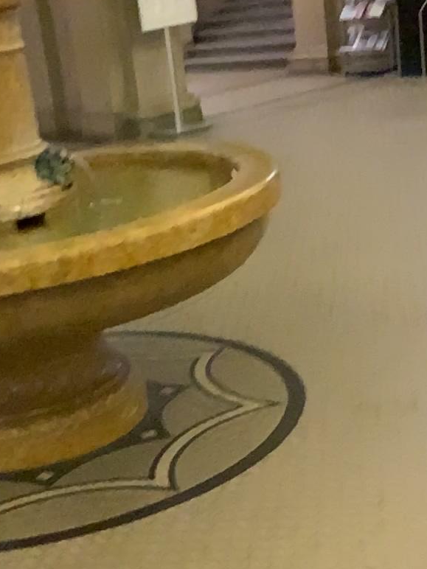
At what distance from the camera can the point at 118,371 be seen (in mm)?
4242

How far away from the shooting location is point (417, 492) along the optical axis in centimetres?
319

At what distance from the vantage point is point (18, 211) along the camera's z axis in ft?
12.1

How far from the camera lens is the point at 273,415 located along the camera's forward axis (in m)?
3.84

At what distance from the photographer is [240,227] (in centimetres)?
347

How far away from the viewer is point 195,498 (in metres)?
3.31

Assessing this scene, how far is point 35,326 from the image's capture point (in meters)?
3.13
